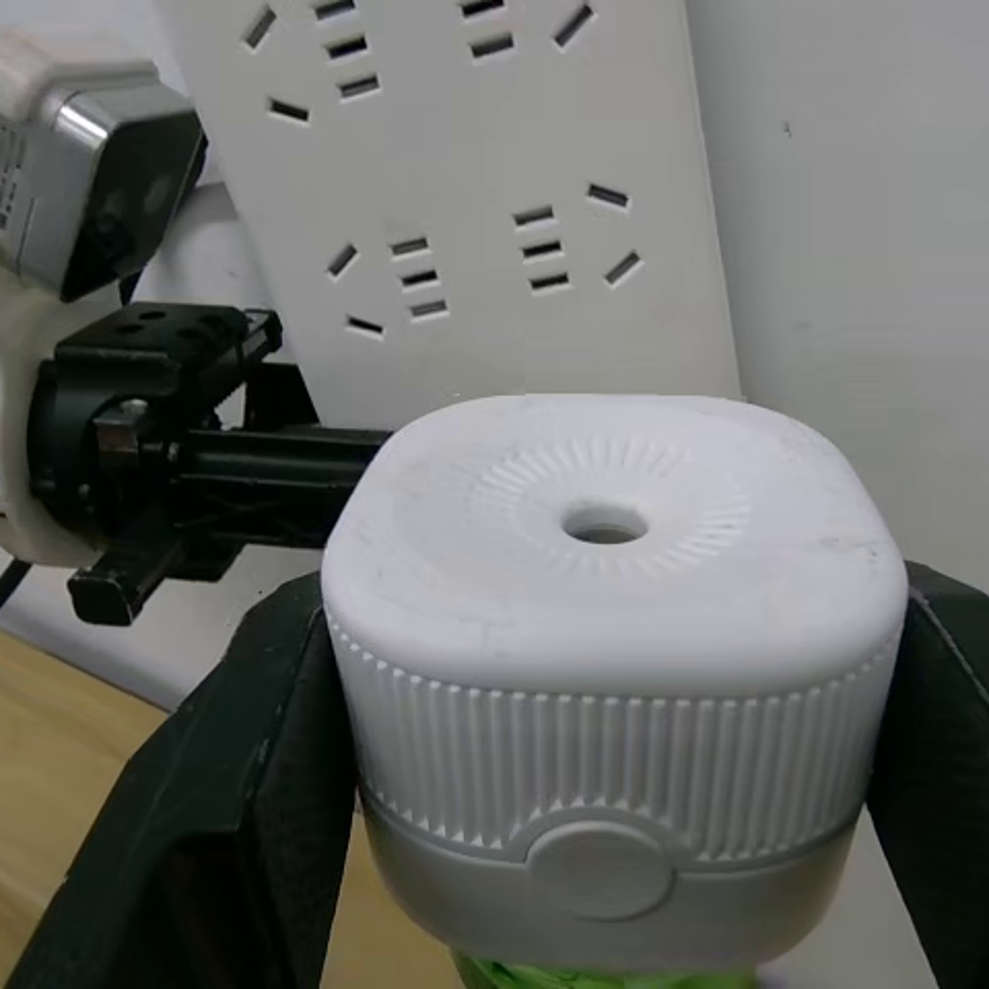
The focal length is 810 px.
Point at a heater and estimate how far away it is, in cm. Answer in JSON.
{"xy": [608, 621], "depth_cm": 6.7}
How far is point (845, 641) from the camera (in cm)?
6.7
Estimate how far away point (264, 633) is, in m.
0.077
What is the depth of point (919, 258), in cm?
16.4
